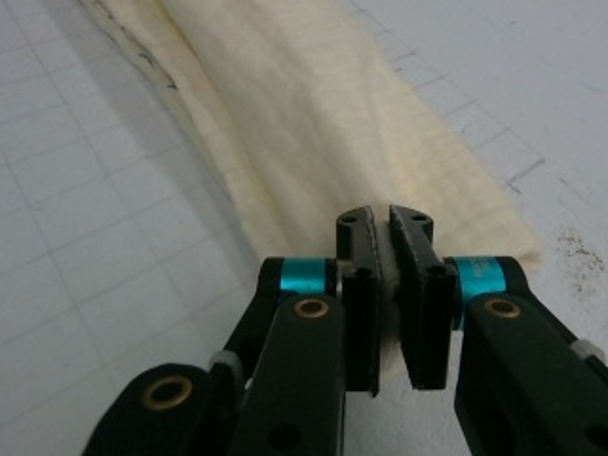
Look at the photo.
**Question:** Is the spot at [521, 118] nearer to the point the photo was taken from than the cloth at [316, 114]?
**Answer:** No.

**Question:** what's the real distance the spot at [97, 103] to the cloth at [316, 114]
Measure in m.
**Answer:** 0.092 meters.

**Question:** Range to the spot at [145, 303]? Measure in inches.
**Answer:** 4.6 inches.

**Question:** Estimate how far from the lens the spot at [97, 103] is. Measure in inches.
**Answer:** 6.2 inches.

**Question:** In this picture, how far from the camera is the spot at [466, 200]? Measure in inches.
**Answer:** 4.3 inches.

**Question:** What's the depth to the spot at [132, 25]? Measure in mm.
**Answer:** 173 millimeters.

